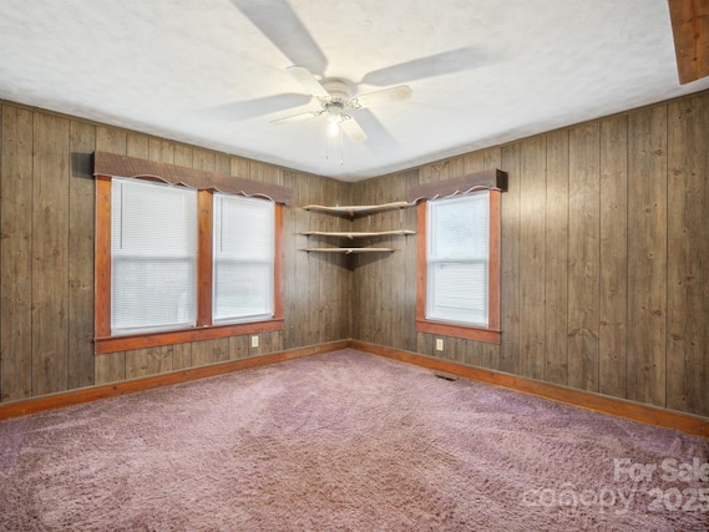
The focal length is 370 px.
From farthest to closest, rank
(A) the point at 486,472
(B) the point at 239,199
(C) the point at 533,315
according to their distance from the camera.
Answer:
1. (B) the point at 239,199
2. (C) the point at 533,315
3. (A) the point at 486,472

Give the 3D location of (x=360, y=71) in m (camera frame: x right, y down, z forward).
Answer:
(0.04, -1.25, 2.38)

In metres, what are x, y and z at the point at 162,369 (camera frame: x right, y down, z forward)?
(-1.87, 1.01, 3.54)

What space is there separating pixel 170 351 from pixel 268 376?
39.7 inches

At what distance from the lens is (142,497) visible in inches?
73.3

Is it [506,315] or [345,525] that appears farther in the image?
[506,315]

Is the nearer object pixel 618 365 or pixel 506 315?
pixel 618 365

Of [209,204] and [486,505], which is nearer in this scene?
[486,505]

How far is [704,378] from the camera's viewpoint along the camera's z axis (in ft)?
8.71

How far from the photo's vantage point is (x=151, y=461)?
7.20 feet

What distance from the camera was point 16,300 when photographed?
9.23ft

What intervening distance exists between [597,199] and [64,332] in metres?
4.59

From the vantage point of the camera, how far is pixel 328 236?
498cm

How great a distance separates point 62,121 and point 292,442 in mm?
3172

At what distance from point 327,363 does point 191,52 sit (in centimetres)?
340

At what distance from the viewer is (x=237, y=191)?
4.05 meters

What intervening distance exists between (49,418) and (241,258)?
2.16 m

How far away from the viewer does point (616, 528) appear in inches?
68.1

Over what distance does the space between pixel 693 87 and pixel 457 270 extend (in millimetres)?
2324

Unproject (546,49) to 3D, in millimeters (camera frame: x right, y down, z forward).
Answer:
(1107, -1255, 2173)

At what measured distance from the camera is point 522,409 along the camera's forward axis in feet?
10.2

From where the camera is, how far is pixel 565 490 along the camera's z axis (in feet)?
6.58

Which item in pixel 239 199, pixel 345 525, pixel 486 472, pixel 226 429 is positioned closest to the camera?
pixel 345 525
